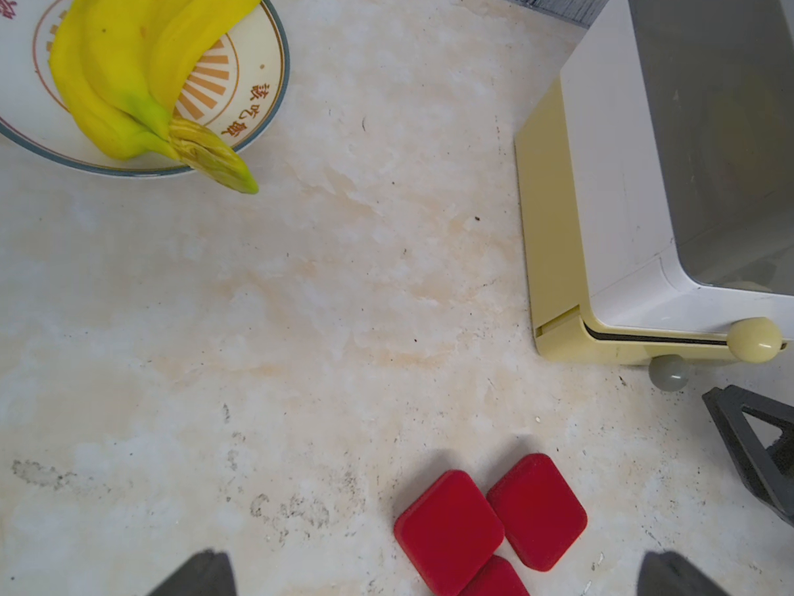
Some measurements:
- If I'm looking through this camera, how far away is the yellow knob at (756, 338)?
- about 275 millimeters
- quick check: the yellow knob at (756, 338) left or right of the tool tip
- right
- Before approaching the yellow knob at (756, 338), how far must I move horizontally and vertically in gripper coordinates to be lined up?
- 207 millimeters right, then 48 millimeters down
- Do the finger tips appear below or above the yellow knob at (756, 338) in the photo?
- below
